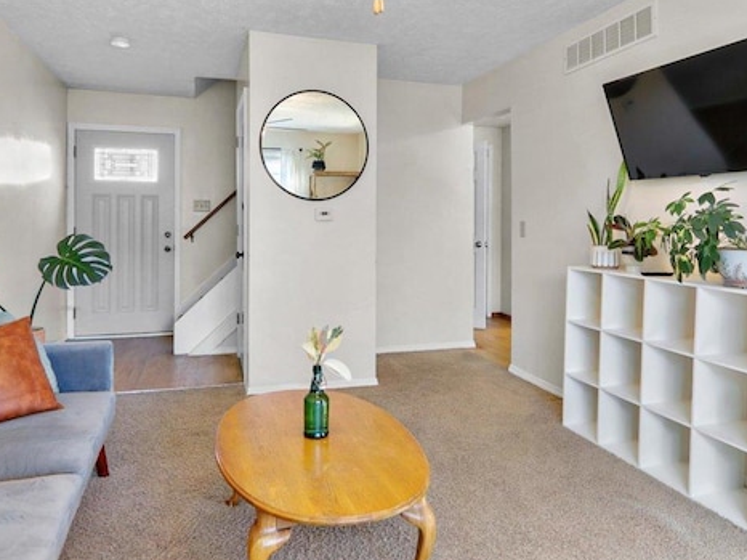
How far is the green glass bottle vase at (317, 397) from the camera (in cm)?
185.3
